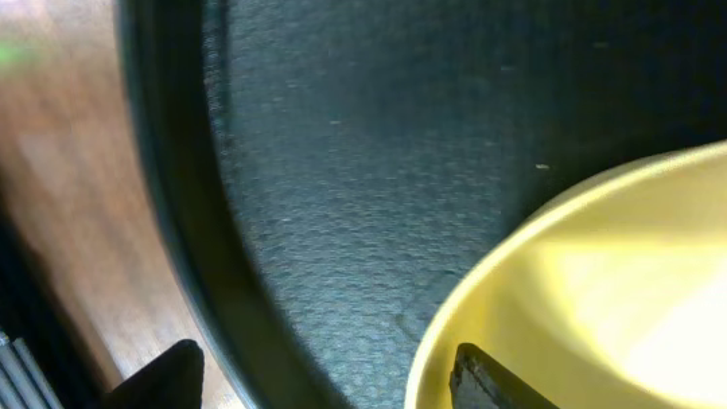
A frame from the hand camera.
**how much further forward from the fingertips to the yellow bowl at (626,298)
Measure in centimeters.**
1.4 centimeters

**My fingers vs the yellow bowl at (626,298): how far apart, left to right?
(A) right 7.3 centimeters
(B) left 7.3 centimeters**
(A)

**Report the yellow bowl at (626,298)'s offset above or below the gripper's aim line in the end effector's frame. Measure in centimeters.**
up 0.7 centimeters

